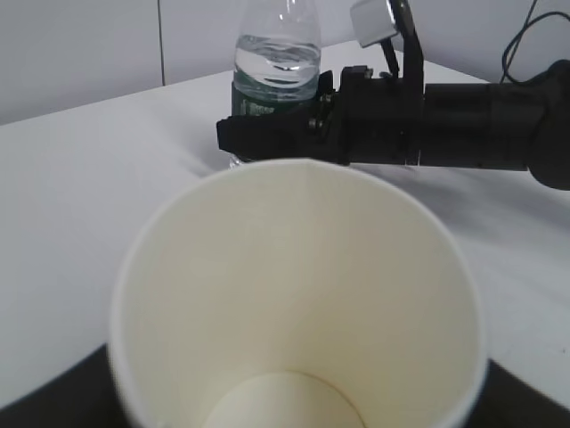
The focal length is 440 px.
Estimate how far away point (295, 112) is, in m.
0.275
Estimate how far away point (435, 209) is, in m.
0.336
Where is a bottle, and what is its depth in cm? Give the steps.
Position in the image: (278, 46)
Opposite edges: (235, 57), (320, 57)
Size in pixels = 320 - 235 = 85 px
Real size: about 5.3 cm
Distance = focal length * real size / size in pixels = 440 * 5.3 / 85 = 27.4 cm
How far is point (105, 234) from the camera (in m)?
0.266
